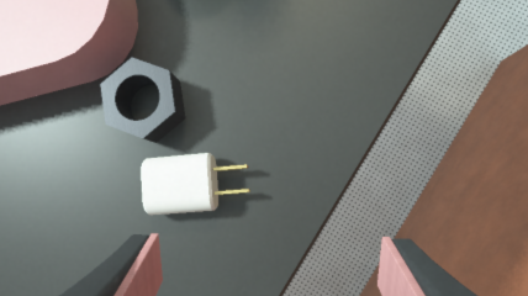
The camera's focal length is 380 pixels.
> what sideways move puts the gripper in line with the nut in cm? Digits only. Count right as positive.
-8.0
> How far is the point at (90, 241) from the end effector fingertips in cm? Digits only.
14.9
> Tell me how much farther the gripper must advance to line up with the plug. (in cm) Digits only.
8.6
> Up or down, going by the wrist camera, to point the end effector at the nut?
up
